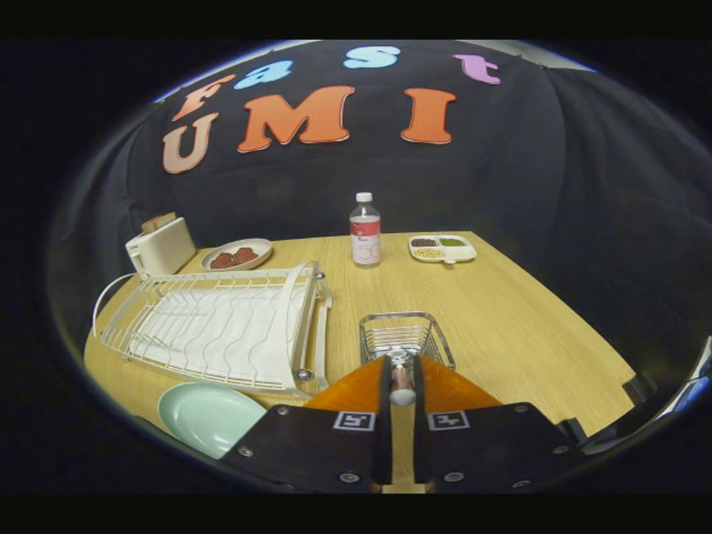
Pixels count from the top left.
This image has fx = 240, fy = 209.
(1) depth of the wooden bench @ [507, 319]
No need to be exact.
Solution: Roughly 0.34 metres.
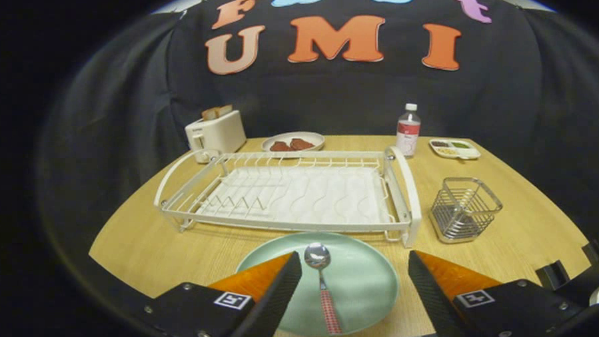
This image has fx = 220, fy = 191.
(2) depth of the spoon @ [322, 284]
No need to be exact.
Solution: Roughly 0.23 metres.
